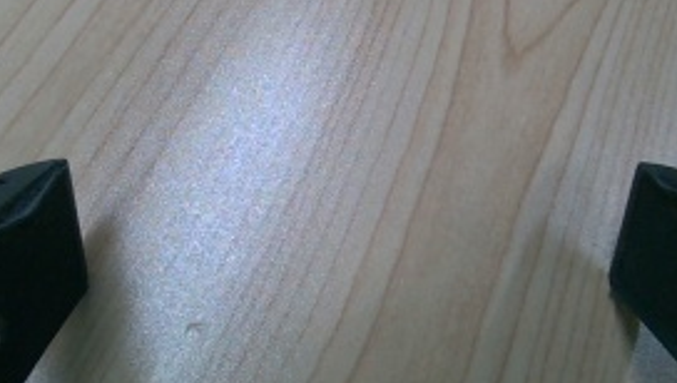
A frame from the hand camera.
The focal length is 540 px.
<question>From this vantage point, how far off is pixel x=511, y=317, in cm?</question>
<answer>Maybe 9.5 centimetres.</answer>
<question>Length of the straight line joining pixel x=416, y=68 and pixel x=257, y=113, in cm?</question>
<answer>Straight line: 3.5 centimetres.</answer>
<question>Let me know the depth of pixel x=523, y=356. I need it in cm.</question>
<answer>Close to 9.3 centimetres.</answer>
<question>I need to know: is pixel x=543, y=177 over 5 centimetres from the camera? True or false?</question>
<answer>true</answer>
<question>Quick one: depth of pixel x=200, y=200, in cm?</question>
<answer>Pixel x=200, y=200 sits about 10.0 centimetres away.</answer>
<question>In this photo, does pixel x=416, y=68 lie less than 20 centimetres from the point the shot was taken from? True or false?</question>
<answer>true</answer>
